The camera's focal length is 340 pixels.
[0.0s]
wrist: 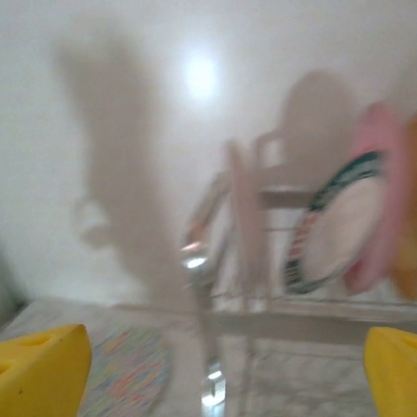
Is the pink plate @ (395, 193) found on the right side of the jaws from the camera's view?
Yep
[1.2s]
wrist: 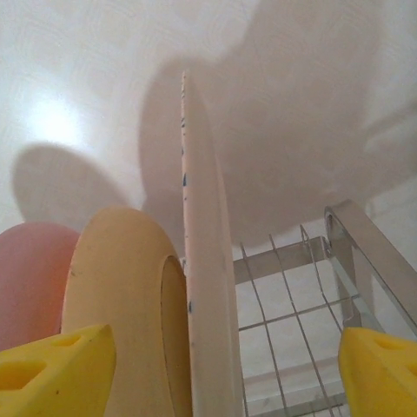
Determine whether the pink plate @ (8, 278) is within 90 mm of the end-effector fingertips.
Nope
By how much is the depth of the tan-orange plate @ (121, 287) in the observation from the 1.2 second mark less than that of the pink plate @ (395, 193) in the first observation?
106 mm
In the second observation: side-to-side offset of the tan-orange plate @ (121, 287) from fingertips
47 mm to the left
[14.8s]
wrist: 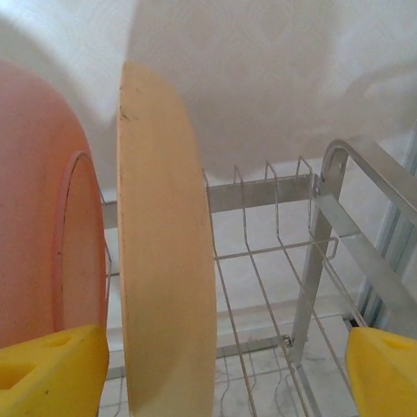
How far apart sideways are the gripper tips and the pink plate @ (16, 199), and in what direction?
63 mm to the left
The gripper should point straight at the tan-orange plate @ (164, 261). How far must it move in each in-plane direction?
17 mm to the left, then 22 mm up
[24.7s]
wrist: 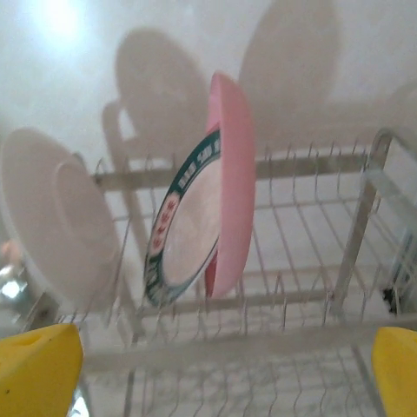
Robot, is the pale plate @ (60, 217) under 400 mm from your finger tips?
Yep
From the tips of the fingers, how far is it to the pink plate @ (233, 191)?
Roughly 133 mm
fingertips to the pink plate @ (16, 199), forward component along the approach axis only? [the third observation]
Roughly 23 mm
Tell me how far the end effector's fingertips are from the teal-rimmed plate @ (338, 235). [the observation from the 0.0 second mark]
Roughly 309 mm
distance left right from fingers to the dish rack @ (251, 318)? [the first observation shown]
21 mm to the right
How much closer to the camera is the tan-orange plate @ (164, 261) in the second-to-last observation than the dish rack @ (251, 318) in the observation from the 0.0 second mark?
208 mm
